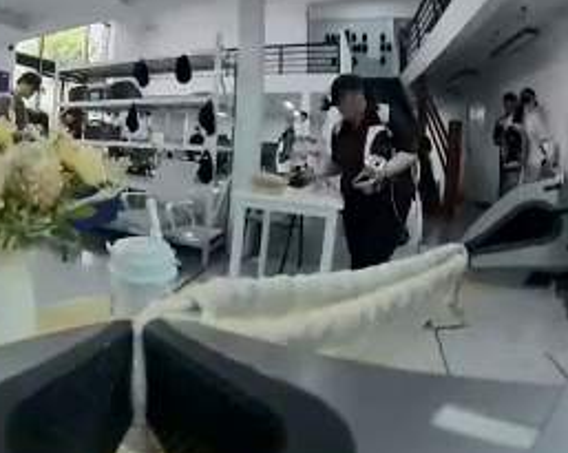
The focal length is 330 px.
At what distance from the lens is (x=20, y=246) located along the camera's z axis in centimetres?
25.1

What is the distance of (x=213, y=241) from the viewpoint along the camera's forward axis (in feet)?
10.469

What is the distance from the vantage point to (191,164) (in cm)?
273.7

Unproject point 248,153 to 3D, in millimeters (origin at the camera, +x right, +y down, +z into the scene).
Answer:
(-312, -687, 3173)

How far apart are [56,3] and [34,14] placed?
60.2cm

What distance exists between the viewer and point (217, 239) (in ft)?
10.714

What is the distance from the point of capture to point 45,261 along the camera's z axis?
7.408 feet

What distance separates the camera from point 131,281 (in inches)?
16.06

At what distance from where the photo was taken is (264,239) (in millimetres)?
2714

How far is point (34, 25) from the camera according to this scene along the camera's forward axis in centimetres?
314.0

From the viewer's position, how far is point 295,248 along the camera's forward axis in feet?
11.211

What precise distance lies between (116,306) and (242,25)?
3265 millimetres

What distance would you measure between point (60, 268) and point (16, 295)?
246.4 centimetres

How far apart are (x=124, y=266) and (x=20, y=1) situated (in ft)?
15.661

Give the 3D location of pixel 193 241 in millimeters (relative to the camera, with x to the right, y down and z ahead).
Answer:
(-755, 147, 2835)

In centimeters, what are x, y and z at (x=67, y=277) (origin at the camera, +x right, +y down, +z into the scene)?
(-154.5, 44.8, 213.5)
